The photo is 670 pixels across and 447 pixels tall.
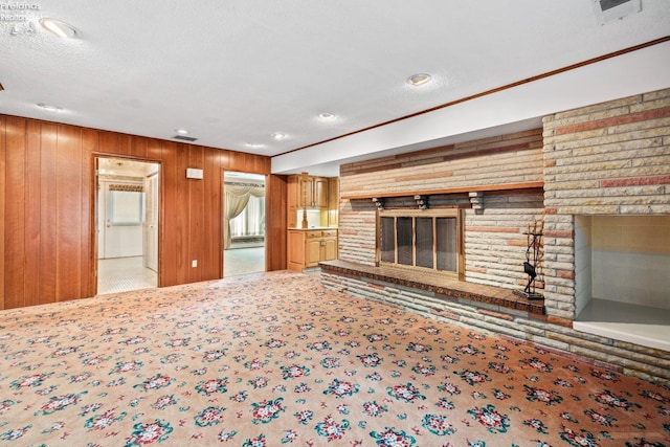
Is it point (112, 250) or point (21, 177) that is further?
point (112, 250)

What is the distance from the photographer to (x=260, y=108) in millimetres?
3566

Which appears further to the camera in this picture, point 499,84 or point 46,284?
point 46,284

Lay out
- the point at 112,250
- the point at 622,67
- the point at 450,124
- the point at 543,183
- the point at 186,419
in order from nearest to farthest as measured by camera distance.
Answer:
the point at 186,419 < the point at 622,67 < the point at 543,183 < the point at 450,124 < the point at 112,250

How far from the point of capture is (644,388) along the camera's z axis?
2.12 m

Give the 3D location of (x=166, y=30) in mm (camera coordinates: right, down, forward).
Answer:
(-1137, -1303, 2076)

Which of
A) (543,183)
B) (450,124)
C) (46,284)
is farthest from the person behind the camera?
(46,284)

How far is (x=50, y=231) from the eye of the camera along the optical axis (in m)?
4.10

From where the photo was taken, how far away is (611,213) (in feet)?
7.88

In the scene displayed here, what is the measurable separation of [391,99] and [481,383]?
274cm

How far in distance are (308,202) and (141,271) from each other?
3789 millimetres

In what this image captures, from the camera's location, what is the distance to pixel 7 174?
3.81m

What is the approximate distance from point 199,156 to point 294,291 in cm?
292

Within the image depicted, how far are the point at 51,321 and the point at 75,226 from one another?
4.72 feet

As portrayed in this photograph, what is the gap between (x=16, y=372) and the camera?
232 centimetres

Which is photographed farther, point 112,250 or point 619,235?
point 112,250

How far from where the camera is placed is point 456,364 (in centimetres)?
246

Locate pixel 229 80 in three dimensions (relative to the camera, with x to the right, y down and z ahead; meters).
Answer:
(-0.97, -1.32, 2.83)

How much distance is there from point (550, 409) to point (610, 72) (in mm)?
2528

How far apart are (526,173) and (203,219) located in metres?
4.91

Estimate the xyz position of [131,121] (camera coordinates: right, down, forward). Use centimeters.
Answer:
(-270, -135, 407)

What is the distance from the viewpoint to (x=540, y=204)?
10.3ft

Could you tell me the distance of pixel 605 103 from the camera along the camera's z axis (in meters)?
2.45
